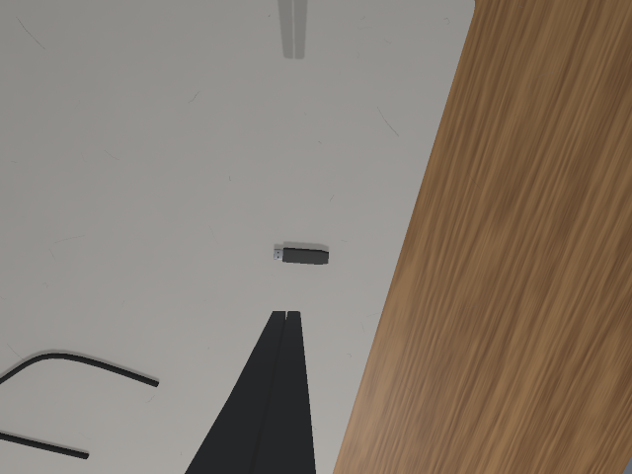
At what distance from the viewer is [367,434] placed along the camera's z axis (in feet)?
0.95

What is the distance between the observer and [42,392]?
11.44 inches

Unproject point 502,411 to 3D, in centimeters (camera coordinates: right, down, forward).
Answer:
(15.5, 14.5, 28.1)

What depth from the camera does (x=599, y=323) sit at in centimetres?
26.1

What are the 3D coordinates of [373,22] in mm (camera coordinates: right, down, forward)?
(38, -140, 219)

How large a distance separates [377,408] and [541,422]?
0.14 metres

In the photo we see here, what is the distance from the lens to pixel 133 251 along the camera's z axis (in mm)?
260

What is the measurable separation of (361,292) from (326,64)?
0.17m

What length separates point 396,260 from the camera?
255 millimetres

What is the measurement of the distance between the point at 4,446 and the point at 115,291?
0.19 m

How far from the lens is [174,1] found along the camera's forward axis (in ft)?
0.72

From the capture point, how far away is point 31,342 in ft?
0.92

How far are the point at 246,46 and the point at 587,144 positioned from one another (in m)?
0.24

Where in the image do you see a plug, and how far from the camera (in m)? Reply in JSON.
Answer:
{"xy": [301, 256], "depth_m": 0.251}

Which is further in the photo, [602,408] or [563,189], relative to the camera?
[602,408]

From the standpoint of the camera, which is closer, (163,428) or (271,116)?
(271,116)

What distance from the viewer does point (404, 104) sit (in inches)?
9.05

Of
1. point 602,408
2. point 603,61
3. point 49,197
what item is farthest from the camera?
point 602,408
